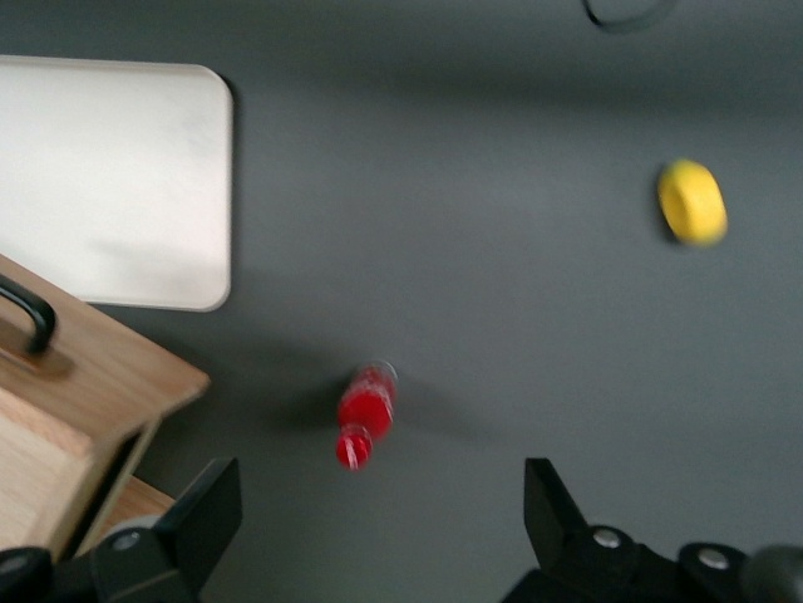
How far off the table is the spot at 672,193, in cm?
3.0
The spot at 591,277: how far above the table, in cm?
0.0
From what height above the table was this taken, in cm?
56.1
